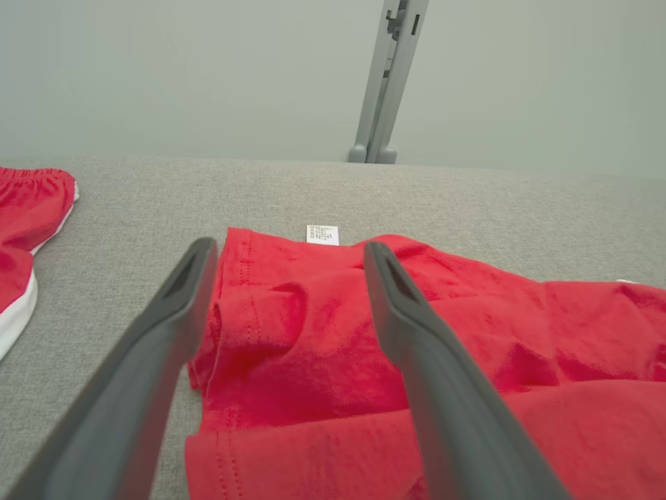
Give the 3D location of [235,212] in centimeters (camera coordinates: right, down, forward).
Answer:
(-8.3, -3.2, 30.5)

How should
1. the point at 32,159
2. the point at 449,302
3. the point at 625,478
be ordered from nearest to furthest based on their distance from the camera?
the point at 625,478, the point at 449,302, the point at 32,159

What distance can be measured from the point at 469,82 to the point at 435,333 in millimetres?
831

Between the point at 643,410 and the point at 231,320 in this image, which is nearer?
the point at 231,320

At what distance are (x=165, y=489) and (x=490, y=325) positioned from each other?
0.599 ft

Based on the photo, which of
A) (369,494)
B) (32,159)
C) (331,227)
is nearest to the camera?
(369,494)

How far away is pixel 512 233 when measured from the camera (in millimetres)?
351

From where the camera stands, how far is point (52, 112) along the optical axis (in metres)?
0.61

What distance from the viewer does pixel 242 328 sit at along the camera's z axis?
0.16 metres

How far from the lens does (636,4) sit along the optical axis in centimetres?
75.2

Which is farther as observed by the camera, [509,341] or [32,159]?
[32,159]

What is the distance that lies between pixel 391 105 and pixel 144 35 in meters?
0.49

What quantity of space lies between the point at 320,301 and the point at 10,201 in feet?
0.86

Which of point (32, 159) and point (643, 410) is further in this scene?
point (32, 159)

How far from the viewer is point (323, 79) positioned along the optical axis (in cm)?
70.9

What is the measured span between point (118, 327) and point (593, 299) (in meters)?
0.29

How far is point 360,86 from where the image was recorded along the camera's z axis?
73.7 cm

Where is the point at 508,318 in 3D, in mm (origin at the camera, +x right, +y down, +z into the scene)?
(99, 39, 228)

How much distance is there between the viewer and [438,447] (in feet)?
0.21

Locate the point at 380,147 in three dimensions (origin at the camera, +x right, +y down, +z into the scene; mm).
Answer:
(104, -228, 827)

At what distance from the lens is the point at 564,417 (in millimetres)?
176

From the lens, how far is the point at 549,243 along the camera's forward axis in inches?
13.79

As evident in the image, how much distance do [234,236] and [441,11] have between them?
0.66 m
